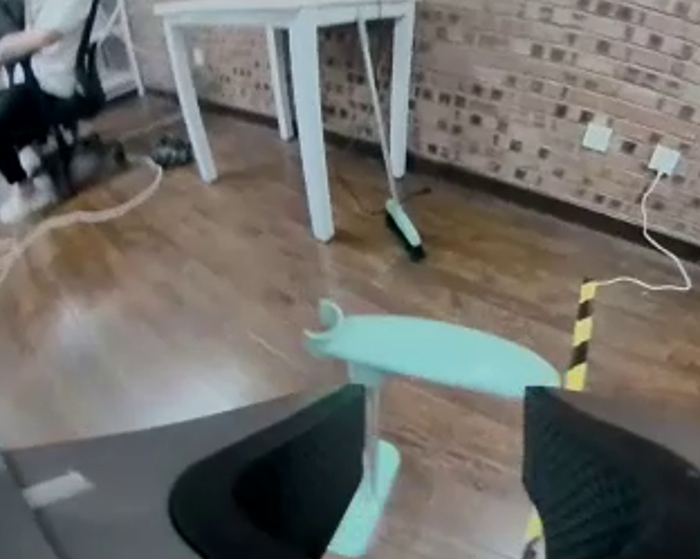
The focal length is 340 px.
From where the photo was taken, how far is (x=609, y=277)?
0.938 m

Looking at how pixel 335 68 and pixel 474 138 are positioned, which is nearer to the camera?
pixel 474 138

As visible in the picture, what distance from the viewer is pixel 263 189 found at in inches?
57.23

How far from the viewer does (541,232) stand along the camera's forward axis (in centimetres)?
112.9

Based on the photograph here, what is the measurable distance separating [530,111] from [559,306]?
69.8 centimetres

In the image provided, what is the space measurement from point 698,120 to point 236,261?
160.7 cm

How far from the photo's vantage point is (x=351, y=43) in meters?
1.243

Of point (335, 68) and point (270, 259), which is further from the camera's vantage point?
point (335, 68)

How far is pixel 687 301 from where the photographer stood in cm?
80.2

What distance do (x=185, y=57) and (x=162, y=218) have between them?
64.7 cm

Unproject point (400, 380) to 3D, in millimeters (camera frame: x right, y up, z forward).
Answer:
(116, -249, 824)

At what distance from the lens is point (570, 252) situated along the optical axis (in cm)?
103.9

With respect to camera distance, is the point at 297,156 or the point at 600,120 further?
the point at 297,156

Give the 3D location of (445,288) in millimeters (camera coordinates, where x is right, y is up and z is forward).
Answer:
(286, -32, 1003)

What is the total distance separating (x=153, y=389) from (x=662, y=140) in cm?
169.2

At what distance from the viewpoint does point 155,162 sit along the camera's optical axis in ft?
5.452

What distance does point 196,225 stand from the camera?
131.7 centimetres

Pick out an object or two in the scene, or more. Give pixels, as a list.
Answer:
- thin shaft [375, 432]
